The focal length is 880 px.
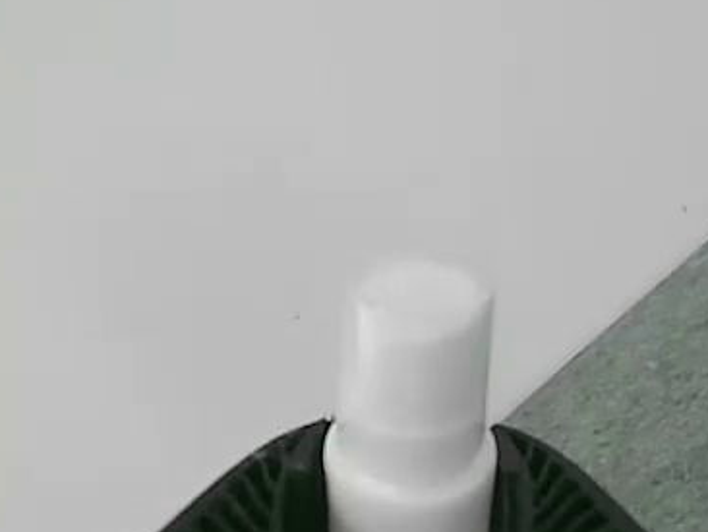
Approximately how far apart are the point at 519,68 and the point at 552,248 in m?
0.082

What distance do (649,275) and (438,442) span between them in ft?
1.022

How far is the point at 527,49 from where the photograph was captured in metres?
0.359

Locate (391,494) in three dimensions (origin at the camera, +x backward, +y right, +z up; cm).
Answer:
(-11.6, 0.5, -3.0)

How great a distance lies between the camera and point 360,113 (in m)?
0.361

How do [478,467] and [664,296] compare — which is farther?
[664,296]

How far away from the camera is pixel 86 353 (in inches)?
14.90

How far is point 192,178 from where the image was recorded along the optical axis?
1.186 ft

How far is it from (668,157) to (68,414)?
283mm

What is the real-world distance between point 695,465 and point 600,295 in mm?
123

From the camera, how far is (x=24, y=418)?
384 millimetres

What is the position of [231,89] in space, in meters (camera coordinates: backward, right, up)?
(-0.353, -0.048, 0.070)

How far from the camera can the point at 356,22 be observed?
350mm

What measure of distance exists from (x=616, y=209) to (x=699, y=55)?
0.074m

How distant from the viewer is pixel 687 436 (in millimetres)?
301

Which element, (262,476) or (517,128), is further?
(517,128)

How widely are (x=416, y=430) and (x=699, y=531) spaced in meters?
0.195

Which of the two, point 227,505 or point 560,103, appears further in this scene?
point 560,103

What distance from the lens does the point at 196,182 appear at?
1.189 ft

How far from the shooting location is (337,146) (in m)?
0.364

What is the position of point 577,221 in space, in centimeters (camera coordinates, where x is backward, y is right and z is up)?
(-38.5, 10.0, 2.0)
